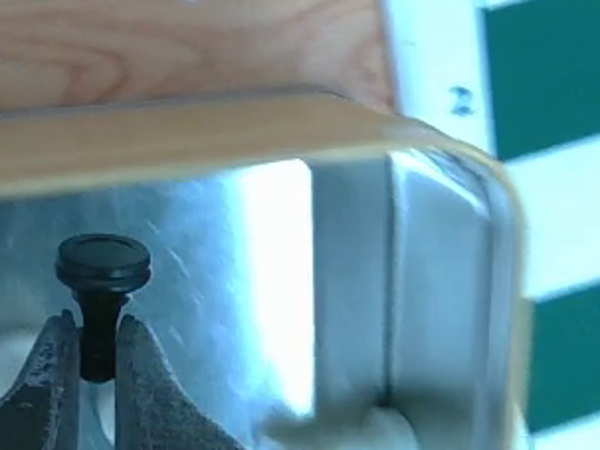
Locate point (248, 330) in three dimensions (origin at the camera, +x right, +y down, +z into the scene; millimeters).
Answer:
(-13, 25, 203)

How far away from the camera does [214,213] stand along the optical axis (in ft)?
0.633

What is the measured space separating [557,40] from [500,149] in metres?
0.027

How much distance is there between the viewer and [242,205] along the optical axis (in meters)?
0.195

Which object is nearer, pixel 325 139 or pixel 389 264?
pixel 325 139

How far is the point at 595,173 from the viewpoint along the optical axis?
0.227 meters

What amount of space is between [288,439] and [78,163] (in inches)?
3.97

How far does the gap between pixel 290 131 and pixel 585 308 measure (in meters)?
0.113

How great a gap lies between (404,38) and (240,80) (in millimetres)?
38

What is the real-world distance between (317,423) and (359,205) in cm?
5.5

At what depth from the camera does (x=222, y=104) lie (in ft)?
0.612

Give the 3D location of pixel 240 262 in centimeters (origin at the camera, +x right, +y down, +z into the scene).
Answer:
(-1.4, 0.9, 19.8)

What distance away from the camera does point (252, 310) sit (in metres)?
0.202

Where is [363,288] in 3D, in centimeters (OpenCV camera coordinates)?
(1.4, 1.5, 20.6)

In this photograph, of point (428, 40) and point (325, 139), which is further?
point (428, 40)

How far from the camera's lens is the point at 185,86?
18.6 centimetres

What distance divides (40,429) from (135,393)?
0.64 inches

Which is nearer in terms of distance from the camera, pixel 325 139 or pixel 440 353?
pixel 325 139

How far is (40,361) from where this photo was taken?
115 millimetres

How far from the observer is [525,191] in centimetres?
22.2

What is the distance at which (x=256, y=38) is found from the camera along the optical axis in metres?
0.189
